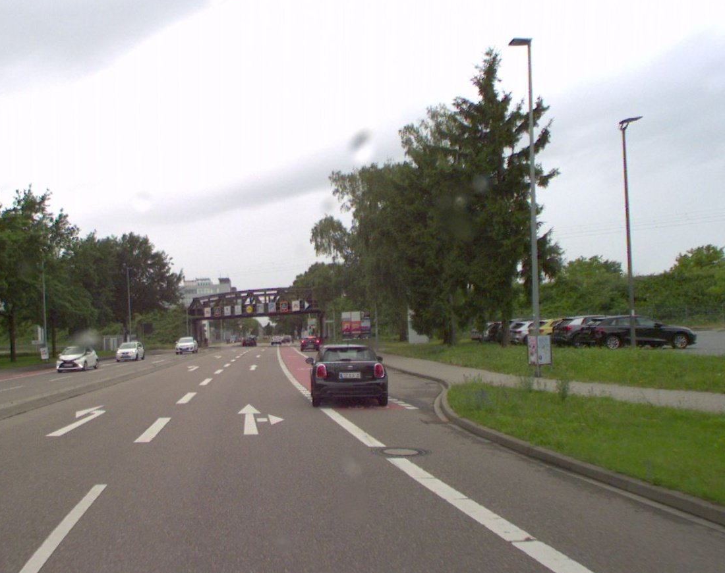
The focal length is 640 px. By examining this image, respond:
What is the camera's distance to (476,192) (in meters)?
29.9

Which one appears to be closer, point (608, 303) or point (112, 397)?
point (112, 397)

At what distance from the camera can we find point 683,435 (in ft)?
29.7

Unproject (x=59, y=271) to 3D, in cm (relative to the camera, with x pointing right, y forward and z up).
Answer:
(-2620, 5149, 146)

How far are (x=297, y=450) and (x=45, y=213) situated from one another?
59.0 meters

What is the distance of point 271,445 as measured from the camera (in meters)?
8.88

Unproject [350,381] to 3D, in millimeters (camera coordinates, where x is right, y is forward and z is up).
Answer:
(-354, 13612, -1995)

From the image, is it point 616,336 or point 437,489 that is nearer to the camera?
point 437,489

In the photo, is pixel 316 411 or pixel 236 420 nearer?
pixel 236 420

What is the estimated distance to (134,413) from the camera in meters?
12.3

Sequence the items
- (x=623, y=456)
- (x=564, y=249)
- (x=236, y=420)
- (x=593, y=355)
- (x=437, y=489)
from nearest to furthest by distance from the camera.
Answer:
(x=437, y=489), (x=623, y=456), (x=236, y=420), (x=593, y=355), (x=564, y=249)

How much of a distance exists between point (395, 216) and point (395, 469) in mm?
31653

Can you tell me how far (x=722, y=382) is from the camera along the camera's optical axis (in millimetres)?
15296

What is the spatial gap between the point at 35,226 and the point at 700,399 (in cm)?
4913

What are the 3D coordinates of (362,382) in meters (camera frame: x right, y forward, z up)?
(-0.10, 13.68, -2.01)

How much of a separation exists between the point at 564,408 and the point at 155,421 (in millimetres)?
7276

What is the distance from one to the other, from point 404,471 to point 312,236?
2349 inches

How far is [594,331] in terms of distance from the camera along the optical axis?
2894 cm

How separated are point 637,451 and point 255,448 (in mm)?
4555

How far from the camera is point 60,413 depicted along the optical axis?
40.7 feet

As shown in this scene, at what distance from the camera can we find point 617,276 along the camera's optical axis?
76.2 meters

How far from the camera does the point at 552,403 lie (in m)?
13.5

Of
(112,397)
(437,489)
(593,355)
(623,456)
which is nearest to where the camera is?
(437,489)
